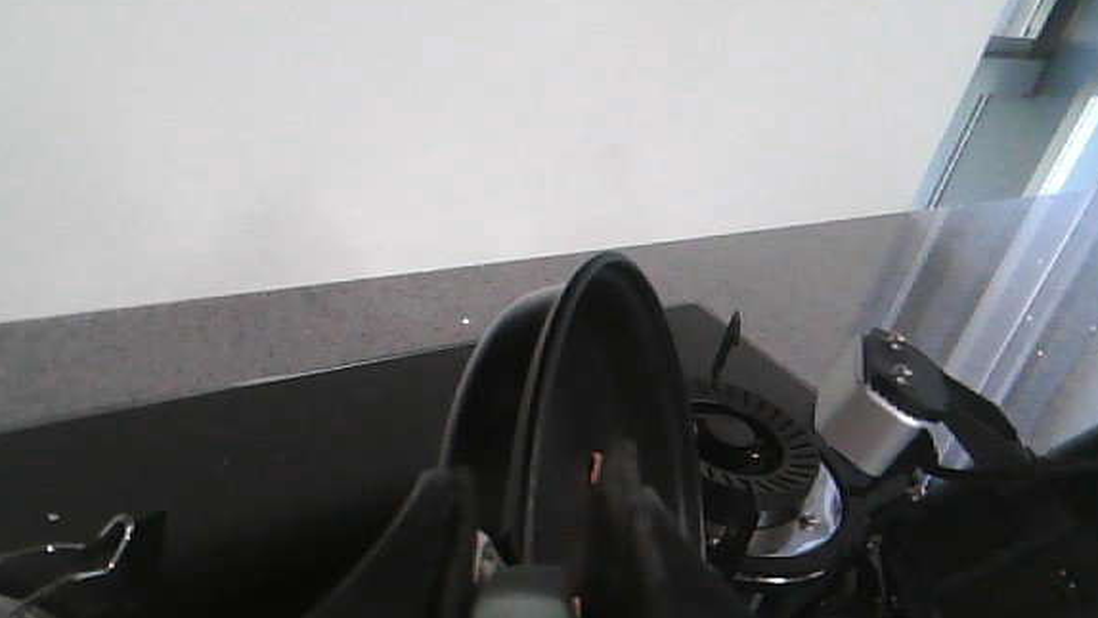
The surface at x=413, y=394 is 0.000 m above the work surface.
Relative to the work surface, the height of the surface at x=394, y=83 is 0.157 m.
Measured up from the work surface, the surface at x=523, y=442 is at 0.239 m.
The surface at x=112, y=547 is 0.050 m above the work surface.
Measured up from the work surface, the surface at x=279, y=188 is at 0.084 m.
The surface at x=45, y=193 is 0.089 m above the work surface.
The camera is 0.331 m above the work surface.
